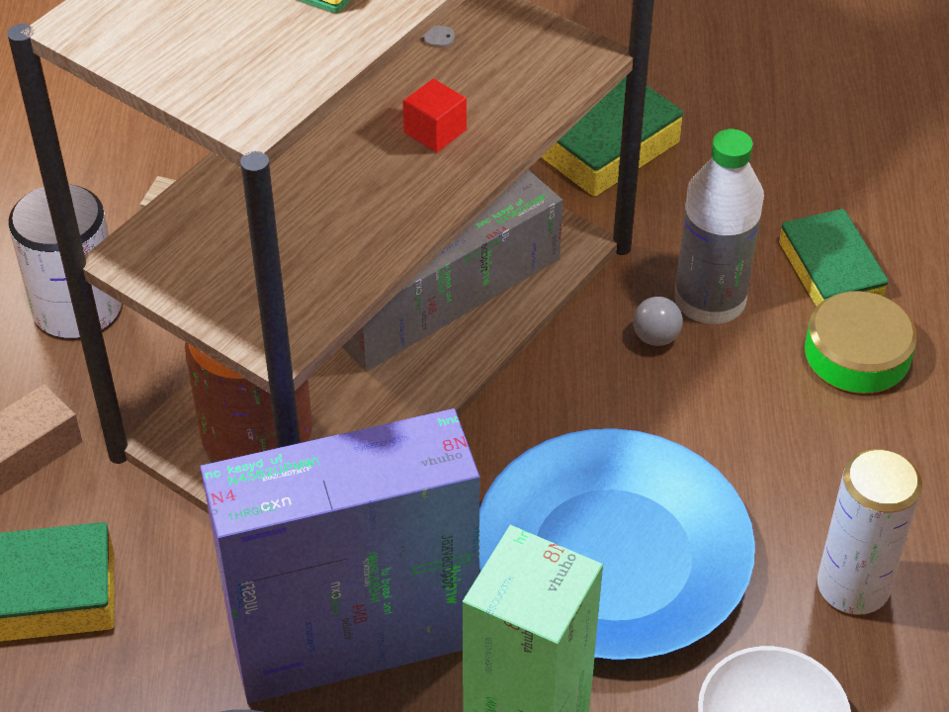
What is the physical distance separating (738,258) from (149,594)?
524mm

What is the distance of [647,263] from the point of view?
157.9 cm

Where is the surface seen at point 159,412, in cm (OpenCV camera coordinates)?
(-24.5, 4.4, 145.8)

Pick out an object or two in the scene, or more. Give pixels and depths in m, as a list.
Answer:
- key (439, 37): 1.434 m
- cube (435, 115): 1.333 m

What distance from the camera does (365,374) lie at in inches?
58.41

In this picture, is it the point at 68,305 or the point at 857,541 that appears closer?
the point at 857,541

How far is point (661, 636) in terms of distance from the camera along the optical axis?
132.2 centimetres

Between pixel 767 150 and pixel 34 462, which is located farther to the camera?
pixel 767 150

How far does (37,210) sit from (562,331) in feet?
1.41

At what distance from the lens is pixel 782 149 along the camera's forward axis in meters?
1.67

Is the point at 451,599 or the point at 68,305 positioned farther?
the point at 68,305

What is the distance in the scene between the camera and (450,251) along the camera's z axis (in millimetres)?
1473

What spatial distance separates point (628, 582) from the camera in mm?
1366

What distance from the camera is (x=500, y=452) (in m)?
1.45

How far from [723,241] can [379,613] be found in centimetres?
41.7

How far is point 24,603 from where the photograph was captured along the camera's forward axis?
1.32m

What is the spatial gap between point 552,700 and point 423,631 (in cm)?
17.1

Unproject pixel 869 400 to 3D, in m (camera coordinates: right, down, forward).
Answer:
(0.312, 0.036, 1.482)
